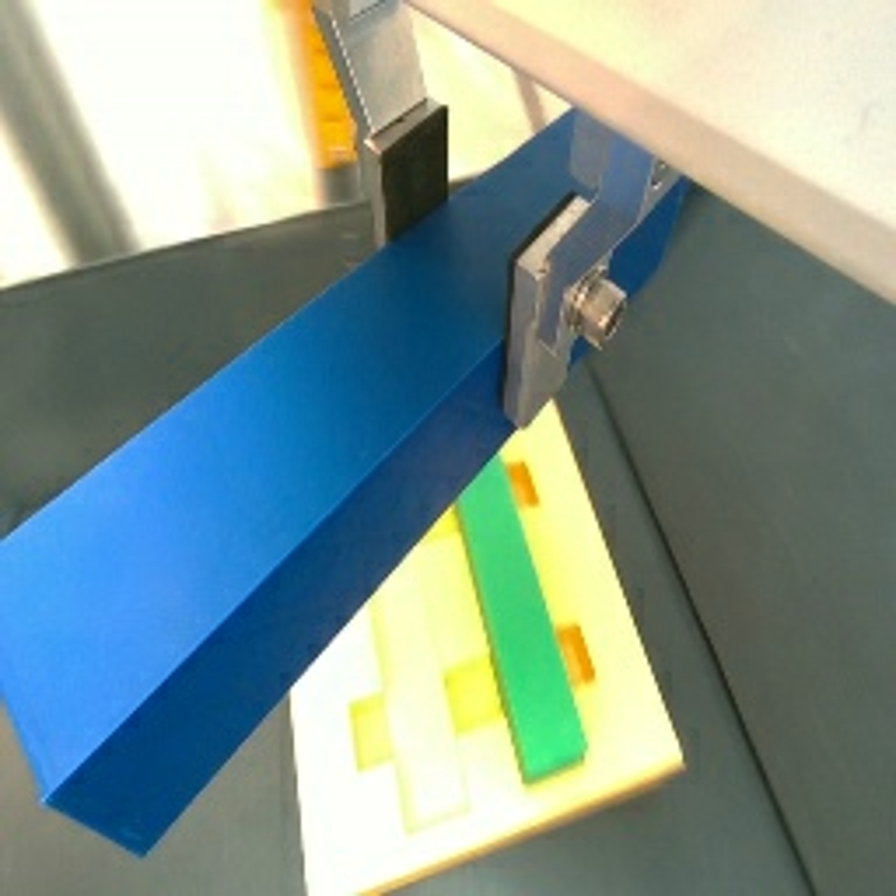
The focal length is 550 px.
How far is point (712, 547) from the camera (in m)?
0.42
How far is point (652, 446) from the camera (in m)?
0.47
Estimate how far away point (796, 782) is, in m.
0.35
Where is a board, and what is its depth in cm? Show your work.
Pixel: (603, 631)
Edges: (292, 712), (621, 593)
Size in the image = √((621 − 292)² + (712 − 593)²) = 350 px
True size ≈ 22.7 cm
Distance = focal length × true size / size in the image = 550 × 22.7 / 350 = 35.7 cm
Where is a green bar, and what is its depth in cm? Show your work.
Pixel: (530, 649)
Edges: (486, 627), (547, 610)
Size in the image = √((547 − 486)² + (627 − 610)²) = 63 px
True size ≈ 3.9 cm
Distance = focal length × true size / size in the image = 550 × 3.9 / 63 = 34.0 cm
